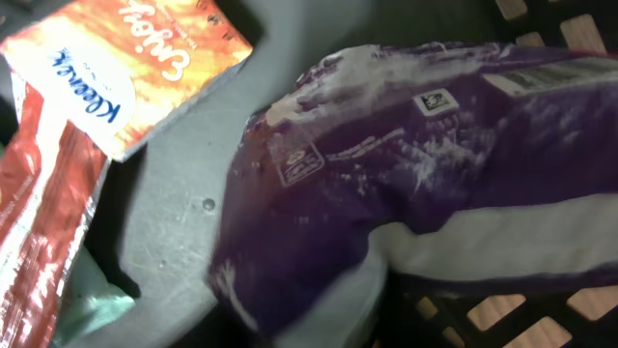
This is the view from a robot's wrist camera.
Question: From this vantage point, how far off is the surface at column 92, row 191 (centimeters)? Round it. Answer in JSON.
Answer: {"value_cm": 14}

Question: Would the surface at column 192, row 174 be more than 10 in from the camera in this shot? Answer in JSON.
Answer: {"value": false}

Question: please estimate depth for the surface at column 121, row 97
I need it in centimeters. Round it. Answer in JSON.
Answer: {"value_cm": 11}

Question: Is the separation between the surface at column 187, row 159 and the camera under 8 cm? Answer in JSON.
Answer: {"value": false}

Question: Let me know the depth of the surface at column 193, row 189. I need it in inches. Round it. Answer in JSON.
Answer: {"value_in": 7}

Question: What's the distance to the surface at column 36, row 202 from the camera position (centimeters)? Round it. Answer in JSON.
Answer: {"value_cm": 13}

